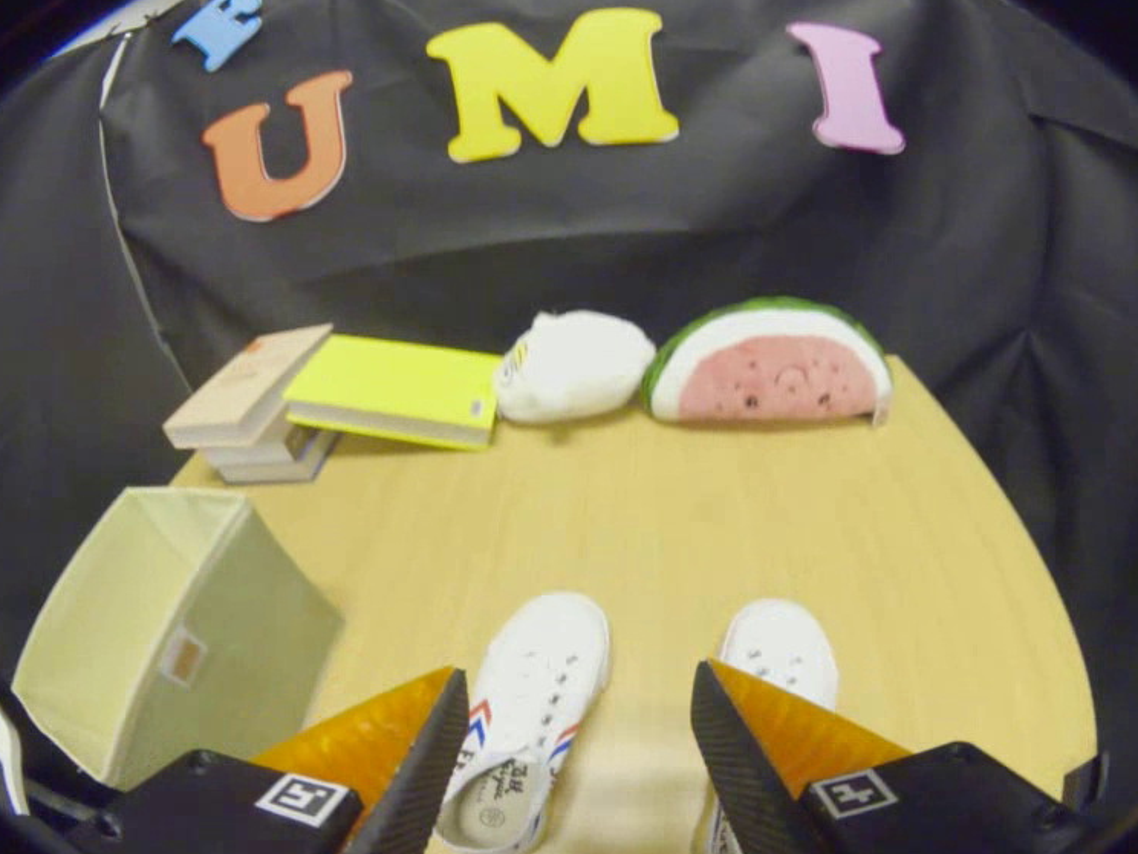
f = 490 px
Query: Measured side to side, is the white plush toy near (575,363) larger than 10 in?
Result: no
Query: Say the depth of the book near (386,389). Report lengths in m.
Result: Maybe 0.513 m.
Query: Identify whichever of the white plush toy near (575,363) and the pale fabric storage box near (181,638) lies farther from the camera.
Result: The white plush toy is deeper.
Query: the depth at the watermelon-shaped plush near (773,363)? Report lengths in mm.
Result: Looks like 456 mm.
